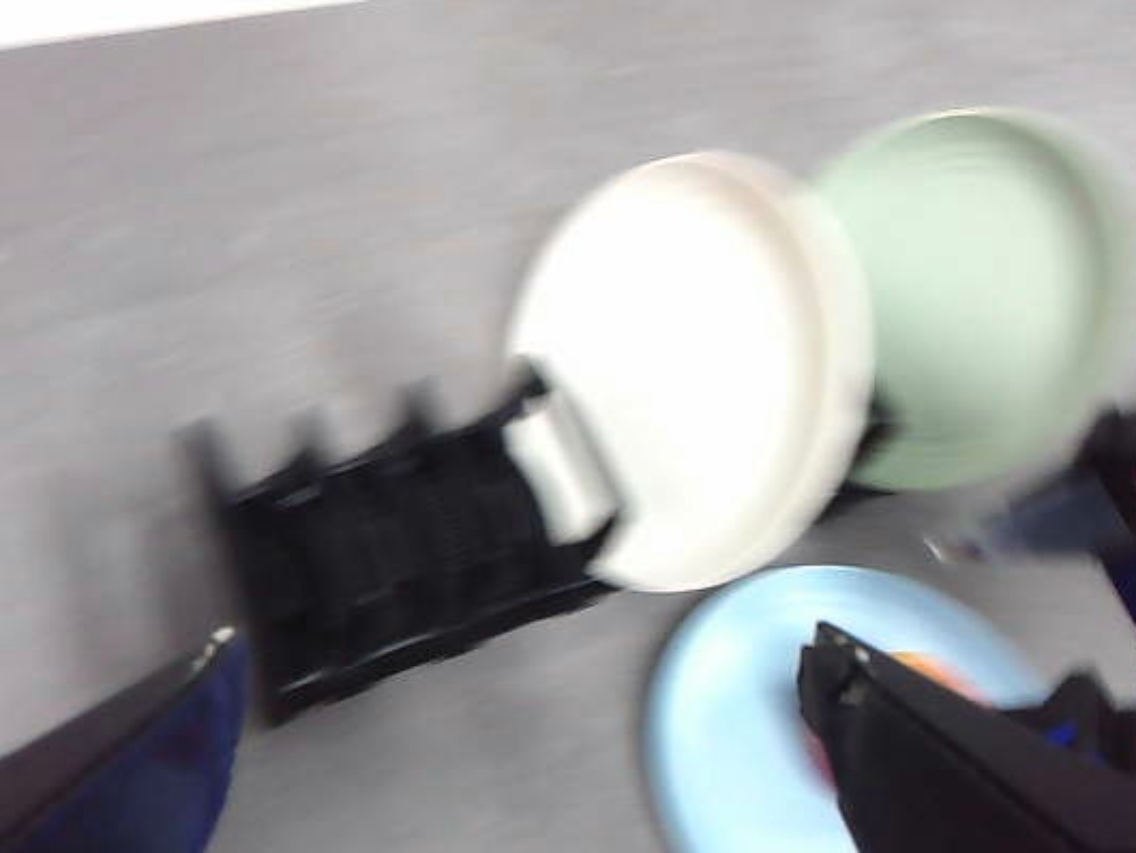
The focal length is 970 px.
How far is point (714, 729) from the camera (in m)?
0.468
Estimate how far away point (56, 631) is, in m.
0.454
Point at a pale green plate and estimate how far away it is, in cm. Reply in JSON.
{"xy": [995, 234], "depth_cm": 51.0}
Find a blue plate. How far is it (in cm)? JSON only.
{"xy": [757, 836], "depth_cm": 44.3}
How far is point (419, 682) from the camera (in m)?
0.465
